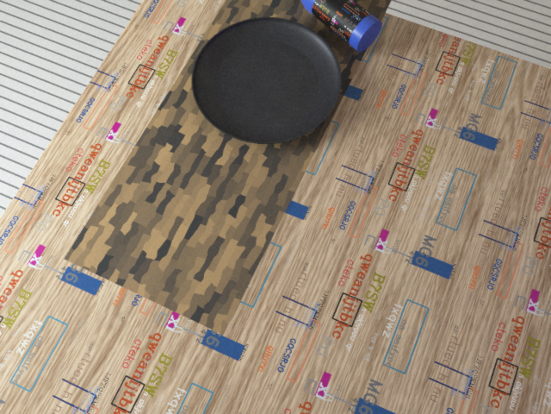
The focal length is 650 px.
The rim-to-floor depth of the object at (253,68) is 1.6 cm.
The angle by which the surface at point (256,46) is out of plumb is 89°.
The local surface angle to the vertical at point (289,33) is 64°.
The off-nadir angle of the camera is 23°.
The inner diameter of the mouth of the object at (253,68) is 19.5 cm.
